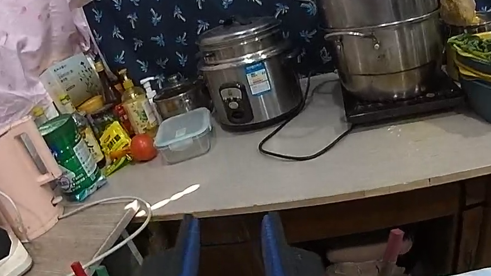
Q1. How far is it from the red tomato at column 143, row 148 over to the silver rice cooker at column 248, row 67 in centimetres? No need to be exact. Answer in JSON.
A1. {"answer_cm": 36}

